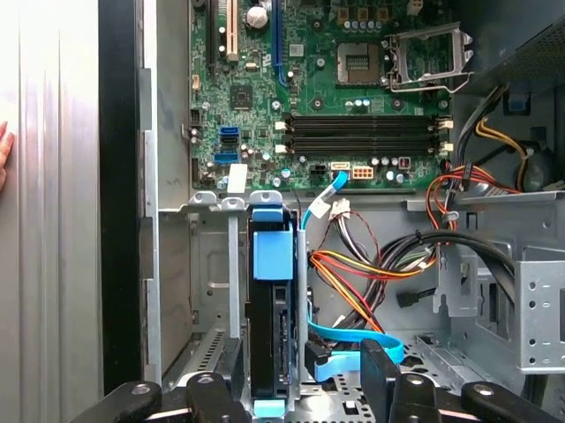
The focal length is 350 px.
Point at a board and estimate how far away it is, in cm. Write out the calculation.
Position in the image: (240, 97)
Edges: (190, 94), (446, 94)
Span in pixels = 446 - 190 = 256 px
Physical span ≈ 23.9 cm
Distance = focal length * physical span / span in pixels = 350 * 23.9 / 256 = 32.7 cm
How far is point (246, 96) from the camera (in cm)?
32.4
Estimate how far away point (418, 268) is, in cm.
28.4
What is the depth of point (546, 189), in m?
0.32
